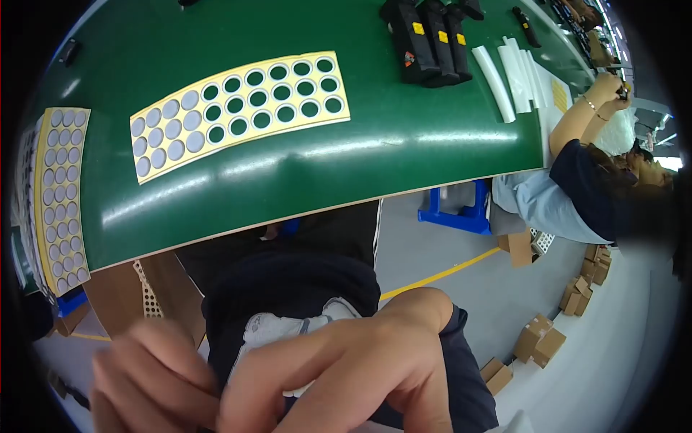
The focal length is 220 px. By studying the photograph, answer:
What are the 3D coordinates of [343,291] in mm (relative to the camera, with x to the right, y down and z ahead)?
(-10, 124, 396)

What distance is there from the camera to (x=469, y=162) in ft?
1.113

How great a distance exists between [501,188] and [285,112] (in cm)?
69.7

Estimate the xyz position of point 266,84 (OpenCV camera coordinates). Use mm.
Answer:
(-105, -177, 227)

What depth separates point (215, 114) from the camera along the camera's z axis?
0.717 feet

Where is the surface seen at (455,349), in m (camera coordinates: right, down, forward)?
(0.148, 0.174, 0.244)

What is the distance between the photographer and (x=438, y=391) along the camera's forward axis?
80 mm

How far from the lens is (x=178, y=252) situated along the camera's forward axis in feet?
1.448

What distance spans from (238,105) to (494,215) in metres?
0.864

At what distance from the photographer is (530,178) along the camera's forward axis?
0.485 meters

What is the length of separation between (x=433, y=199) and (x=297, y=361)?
108.0 centimetres

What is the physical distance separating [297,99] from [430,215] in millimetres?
987

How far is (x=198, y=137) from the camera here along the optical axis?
0.710ft

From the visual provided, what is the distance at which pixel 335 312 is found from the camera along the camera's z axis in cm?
29.8

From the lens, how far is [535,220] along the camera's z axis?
1.736 ft

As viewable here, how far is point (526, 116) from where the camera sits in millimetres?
364

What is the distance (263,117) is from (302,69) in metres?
0.083
